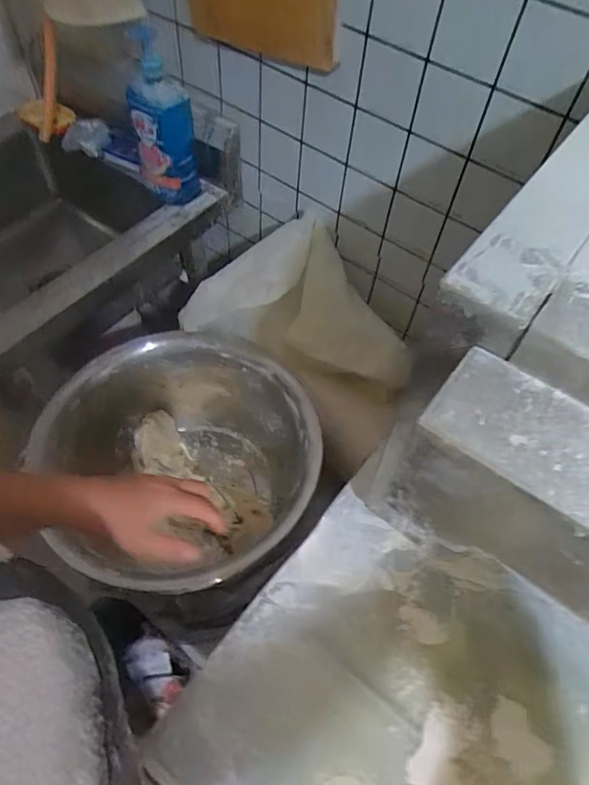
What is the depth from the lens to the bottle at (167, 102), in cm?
94.9
